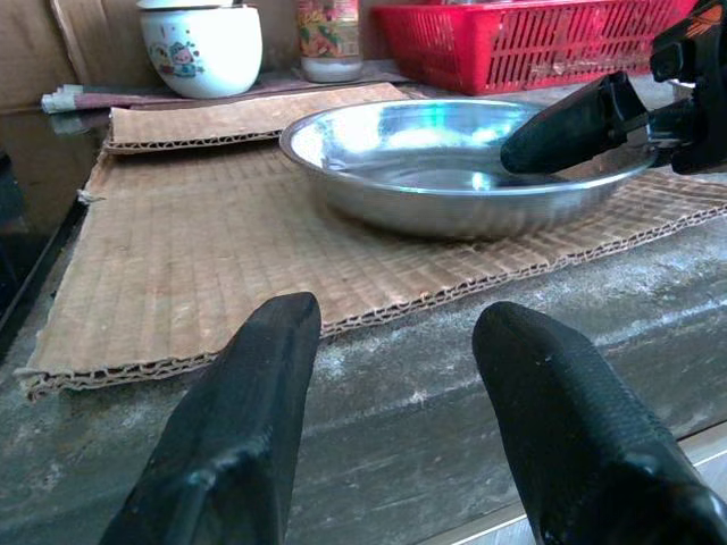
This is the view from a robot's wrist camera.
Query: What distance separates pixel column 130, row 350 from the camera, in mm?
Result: Approximately 128 millimetres.
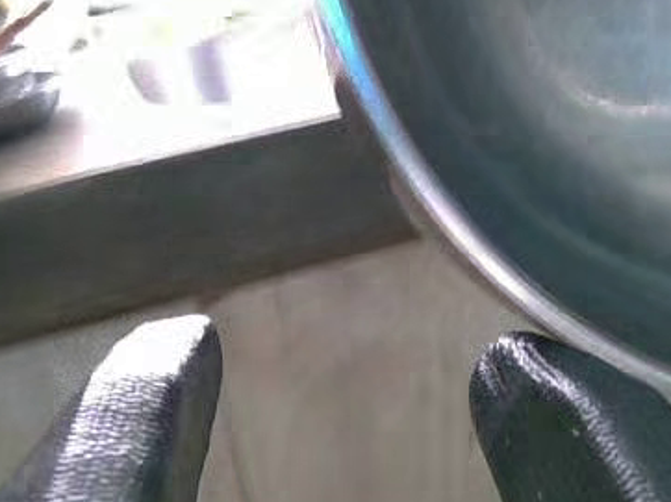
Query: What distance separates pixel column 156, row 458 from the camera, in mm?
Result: Approximately 65 millimetres.
